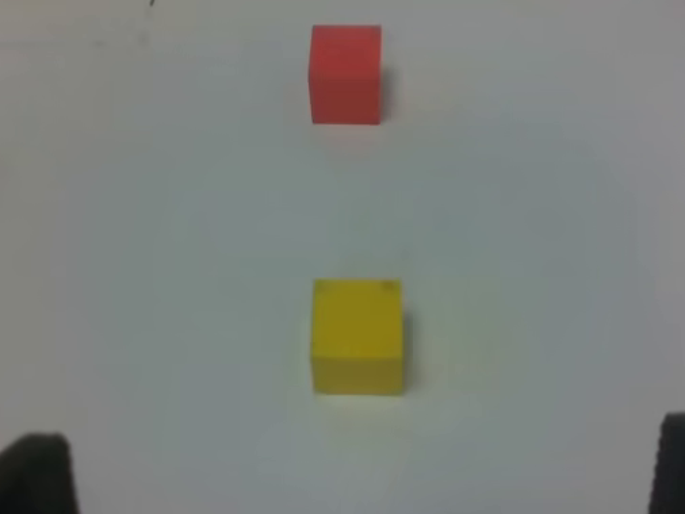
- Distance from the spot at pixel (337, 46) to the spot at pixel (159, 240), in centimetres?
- Straight line: 14.6 cm.
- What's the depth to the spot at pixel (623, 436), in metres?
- Depth: 0.366 m.
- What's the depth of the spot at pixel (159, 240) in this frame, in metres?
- Its depth is about 0.434 m.
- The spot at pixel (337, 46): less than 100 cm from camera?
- yes
